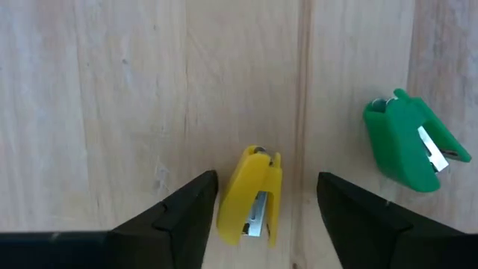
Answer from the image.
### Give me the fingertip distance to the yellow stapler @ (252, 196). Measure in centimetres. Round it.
2 centimeters

